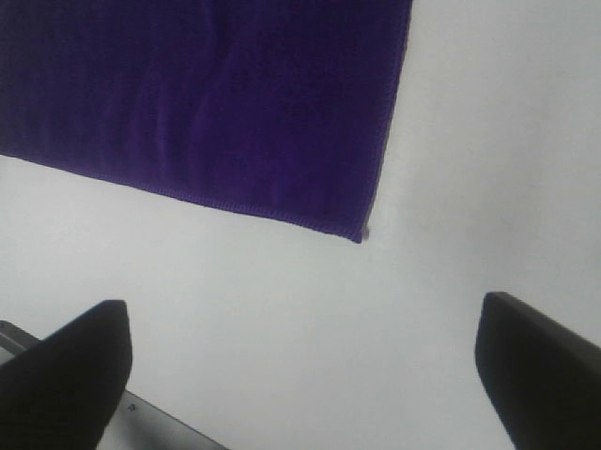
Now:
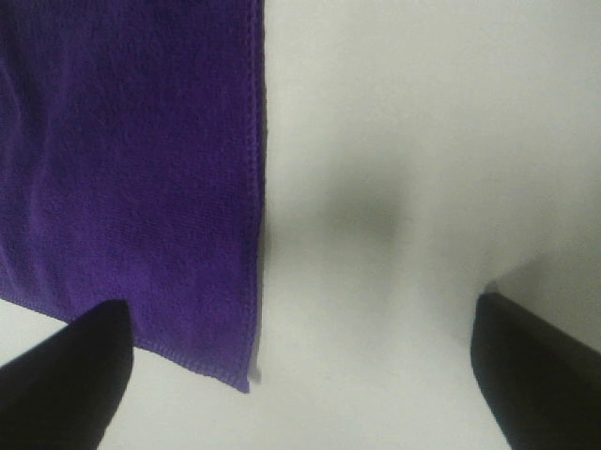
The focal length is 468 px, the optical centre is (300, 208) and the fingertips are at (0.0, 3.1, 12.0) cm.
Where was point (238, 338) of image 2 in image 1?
[358, 202]
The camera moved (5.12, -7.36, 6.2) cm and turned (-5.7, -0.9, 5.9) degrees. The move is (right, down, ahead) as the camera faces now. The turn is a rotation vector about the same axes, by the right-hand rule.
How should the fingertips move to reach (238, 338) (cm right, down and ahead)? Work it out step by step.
Match in image 1: (358, 202)
Lens distortion: small
Corrected for the turn = (358, 202) rotated by (5.7, 0.9, -5.9) degrees = (363, 149)
Shift in y = 149 − 338 = -189 px
Pixels from centre = 149 − 208 = -59 px
Depth = (focal length × move down − pixels from centre × move ahead) / shift = (468 × (-7.36) − (-59) × 6.2) / (-189) = (-3444.48 − (-365.8)) / (-189) = -3078.68 / (-189) = 16.3 cm
Right of the camera = (x − centre x) × depth / focal length = (238 − 300) × 16.3 / 468 = -2.2 cm
Down from the camera = (y − centre y) × depth / focal length = (338 − 208) × 16.3 / 468 = 4.5 cm
From the fingertips = (right, down, depth) − fingertips = (-2.2, 4.5, 16.3) − (0.0, 3.1, 12.0) = (-2.2, 1.4, 4.3) cm
Would the fingertips close on that exact spot? no
